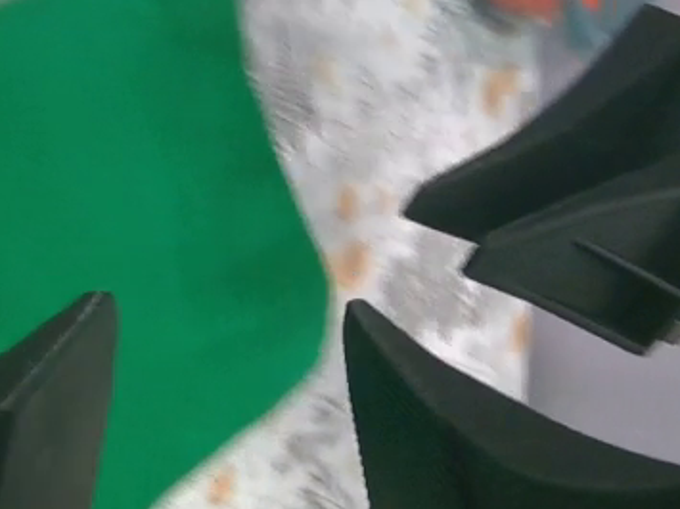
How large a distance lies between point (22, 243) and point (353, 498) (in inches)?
12.60

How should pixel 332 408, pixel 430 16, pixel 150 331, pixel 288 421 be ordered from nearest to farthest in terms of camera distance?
pixel 150 331 → pixel 288 421 → pixel 332 408 → pixel 430 16

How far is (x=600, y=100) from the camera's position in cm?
26.1

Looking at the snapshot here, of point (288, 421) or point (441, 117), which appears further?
point (441, 117)

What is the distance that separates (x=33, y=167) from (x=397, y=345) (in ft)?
0.553

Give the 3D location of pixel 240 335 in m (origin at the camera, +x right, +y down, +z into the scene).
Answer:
(-0.044, 0.036, 0.329)

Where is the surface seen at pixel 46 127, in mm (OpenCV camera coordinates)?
(-98, -43, 239)

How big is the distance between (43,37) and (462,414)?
0.664 feet

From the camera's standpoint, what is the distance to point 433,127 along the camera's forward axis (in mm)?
535

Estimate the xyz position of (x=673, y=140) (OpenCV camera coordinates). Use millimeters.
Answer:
(109, -38, 263)

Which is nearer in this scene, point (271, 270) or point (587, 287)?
point (587, 287)

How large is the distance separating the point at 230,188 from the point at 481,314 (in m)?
0.386

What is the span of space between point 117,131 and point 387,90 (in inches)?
9.55

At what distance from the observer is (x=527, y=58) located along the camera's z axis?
685mm

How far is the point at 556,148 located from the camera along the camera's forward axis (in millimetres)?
257

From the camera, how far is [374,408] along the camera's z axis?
0.374ft

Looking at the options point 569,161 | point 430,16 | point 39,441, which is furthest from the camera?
point 430,16

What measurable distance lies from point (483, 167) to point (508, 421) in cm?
16.6

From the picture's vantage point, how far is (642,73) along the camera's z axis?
0.263 meters

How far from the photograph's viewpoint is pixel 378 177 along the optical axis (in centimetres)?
47.5

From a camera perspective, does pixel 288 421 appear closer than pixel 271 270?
No

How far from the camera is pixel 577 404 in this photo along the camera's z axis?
0.790m

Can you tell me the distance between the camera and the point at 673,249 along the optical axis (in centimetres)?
25.4
